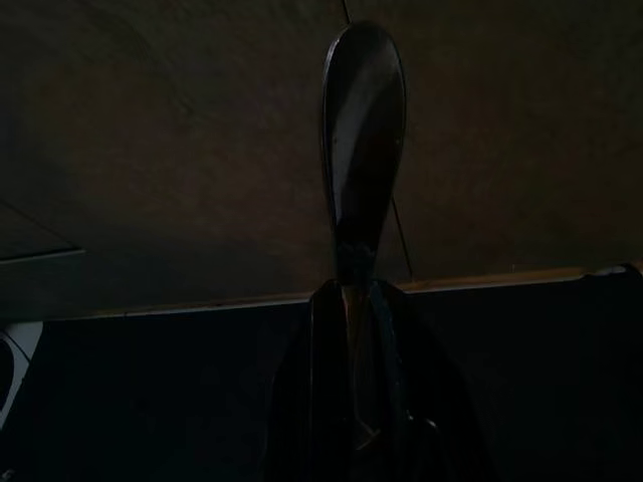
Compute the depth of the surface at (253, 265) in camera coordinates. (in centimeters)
66.9 cm
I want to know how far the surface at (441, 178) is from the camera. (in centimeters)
45.9 cm
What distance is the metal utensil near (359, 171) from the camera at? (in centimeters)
10.0 cm
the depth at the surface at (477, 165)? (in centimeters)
43.7 cm
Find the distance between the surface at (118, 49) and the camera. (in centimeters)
34.0 cm
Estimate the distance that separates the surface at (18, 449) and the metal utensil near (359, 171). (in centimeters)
108.9 cm
